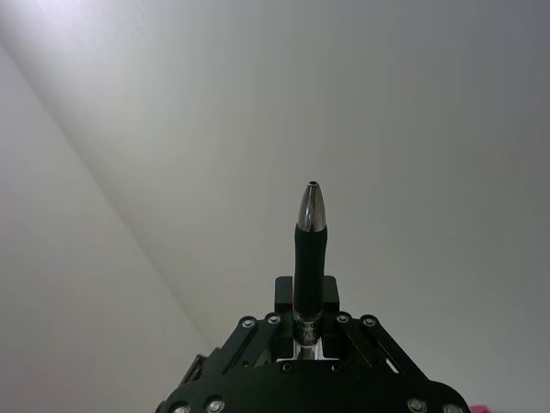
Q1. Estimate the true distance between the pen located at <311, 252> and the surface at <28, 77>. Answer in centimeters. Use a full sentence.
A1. The direct distance between the pen located at <311, 252> and the surface at <28, 77> works out to 99.5 centimetres.

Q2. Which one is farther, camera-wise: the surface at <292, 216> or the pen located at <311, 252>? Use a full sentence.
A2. Of the surface at <292, 216> and the pen located at <311, 252>, the more remote from the camera is the surface at <292, 216>.

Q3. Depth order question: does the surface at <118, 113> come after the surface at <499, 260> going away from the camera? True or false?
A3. True.

